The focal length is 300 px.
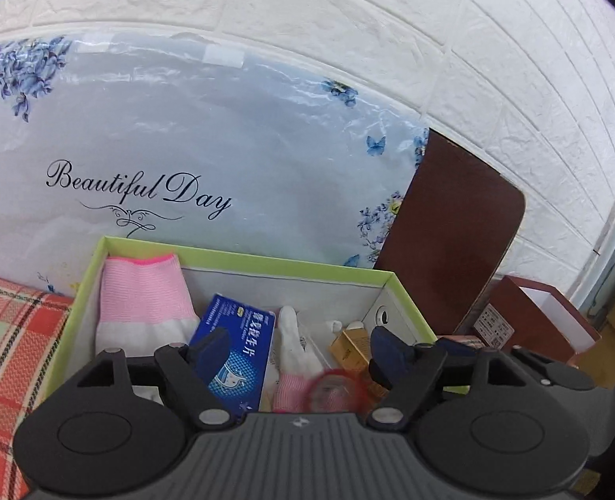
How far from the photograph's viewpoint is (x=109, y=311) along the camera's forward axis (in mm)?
179

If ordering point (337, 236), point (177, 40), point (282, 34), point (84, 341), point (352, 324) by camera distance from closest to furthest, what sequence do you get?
point (84, 341), point (177, 40), point (282, 34), point (337, 236), point (352, 324)

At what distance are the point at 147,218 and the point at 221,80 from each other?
5.00 inches

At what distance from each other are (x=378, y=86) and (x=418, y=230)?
15.0cm

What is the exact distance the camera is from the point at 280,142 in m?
0.215

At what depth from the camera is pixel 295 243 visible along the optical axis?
0.870 ft

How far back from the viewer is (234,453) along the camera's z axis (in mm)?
47

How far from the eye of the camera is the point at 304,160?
8.95 inches

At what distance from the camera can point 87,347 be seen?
0.144 meters

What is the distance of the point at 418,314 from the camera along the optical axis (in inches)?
10.02

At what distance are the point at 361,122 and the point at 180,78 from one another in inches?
5.70

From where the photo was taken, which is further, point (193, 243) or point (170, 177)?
point (193, 243)

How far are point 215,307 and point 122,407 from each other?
174 millimetres

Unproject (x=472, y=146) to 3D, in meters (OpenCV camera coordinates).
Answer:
(0.185, -0.117, 0.278)

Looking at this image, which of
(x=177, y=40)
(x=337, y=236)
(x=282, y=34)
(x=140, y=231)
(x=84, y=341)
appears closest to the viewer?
(x=84, y=341)

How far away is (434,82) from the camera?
0.234 meters

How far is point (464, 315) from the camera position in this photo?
1.301 feet

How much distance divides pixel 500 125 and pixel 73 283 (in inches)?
19.89

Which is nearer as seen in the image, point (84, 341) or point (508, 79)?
point (84, 341)

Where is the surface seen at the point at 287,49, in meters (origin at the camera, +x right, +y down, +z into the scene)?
(-0.015, -0.162, 0.197)

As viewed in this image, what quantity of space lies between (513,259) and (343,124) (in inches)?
15.07

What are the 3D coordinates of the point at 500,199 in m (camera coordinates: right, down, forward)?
(0.235, -0.063, 0.299)

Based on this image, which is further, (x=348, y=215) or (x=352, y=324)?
(x=352, y=324)
